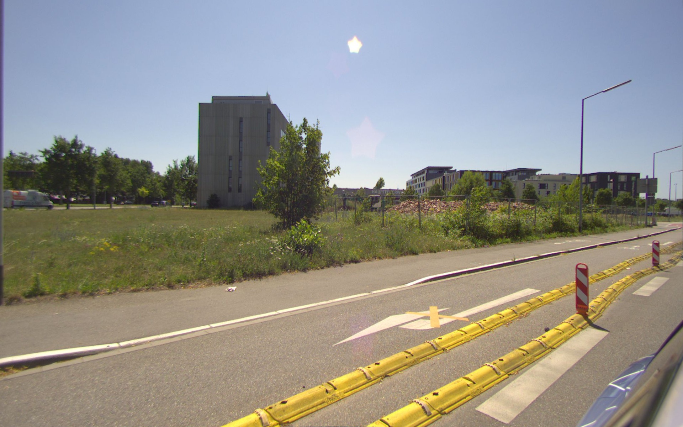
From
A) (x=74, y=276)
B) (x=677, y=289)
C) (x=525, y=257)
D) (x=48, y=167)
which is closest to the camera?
(x=74, y=276)

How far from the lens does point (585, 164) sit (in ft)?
72.5

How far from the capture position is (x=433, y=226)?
659 inches

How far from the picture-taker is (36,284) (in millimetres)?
5335

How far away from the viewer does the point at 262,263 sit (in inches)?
294

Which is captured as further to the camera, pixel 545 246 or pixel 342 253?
pixel 545 246

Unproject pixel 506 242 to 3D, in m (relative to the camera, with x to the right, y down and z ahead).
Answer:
(7.17, 1.36, 14.92)

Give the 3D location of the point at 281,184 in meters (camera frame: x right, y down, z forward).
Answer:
(-2.63, -1.12, 16.63)

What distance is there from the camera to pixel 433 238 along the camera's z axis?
42.0 feet

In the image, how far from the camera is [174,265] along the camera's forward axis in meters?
7.57

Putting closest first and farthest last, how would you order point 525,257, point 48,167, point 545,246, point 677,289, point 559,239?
point 677,289, point 525,257, point 545,246, point 559,239, point 48,167

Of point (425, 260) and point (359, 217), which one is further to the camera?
point (359, 217)

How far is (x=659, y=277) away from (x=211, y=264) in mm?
10152

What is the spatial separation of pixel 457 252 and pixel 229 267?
7476 millimetres

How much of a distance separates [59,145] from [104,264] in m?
56.4

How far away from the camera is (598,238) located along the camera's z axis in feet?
61.9

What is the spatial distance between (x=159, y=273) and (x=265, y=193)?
10216mm

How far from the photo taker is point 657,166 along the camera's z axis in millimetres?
40968

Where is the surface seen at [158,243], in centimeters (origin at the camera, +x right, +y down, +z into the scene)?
(-511, 94, 1010)

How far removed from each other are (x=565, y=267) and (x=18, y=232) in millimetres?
21428

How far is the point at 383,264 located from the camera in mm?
8904

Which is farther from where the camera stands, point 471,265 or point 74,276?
point 471,265

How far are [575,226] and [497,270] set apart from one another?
17607 millimetres
